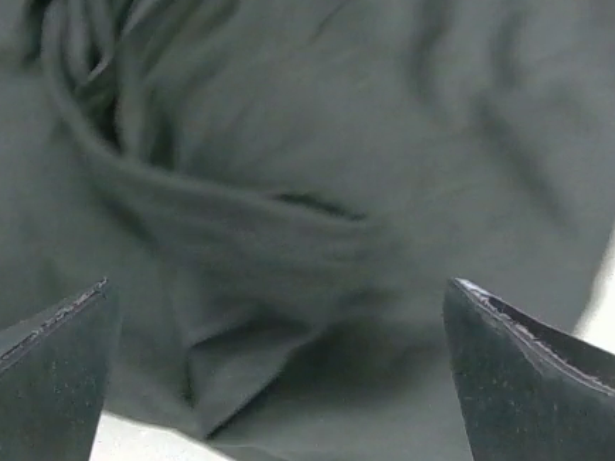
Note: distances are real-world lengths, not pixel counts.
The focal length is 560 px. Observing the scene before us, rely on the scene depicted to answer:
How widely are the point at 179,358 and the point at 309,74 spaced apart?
0.106 m

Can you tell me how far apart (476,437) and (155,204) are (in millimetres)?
109

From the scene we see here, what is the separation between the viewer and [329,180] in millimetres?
182

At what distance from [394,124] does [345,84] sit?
21 mm

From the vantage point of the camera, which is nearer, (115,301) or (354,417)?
(115,301)

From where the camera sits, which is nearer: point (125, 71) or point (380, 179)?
point (125, 71)

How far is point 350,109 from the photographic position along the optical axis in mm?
184

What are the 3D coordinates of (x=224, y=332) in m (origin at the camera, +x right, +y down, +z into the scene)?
(-0.027, 0.034, 0.181)

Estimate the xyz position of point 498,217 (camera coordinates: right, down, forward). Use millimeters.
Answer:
(60, -4, 179)

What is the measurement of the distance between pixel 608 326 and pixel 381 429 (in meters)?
0.095

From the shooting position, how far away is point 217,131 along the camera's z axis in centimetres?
18.0

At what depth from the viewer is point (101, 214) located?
18.2cm

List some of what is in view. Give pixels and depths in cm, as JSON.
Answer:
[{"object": "crumpled black t-shirt", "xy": [353, 138], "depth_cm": 18.3}]

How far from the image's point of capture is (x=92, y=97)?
0.161 meters

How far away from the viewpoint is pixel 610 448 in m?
0.076

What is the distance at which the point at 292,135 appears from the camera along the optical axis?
0.598 feet

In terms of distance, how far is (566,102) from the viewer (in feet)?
0.587
